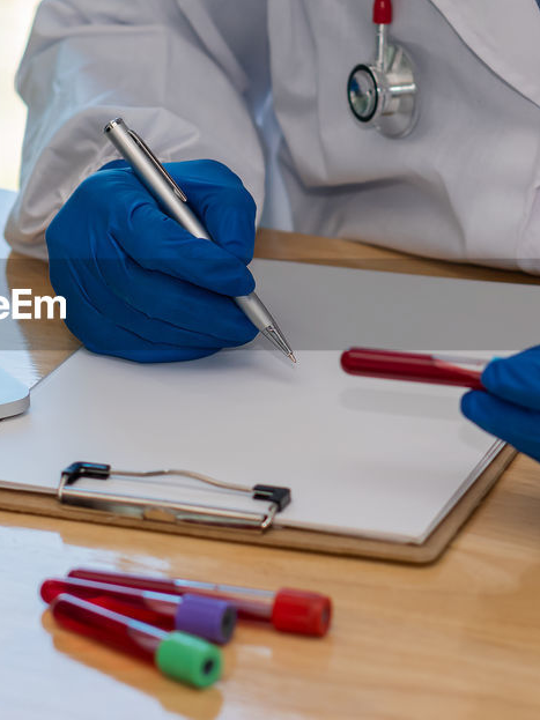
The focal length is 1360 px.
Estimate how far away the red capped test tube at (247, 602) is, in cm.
68.4
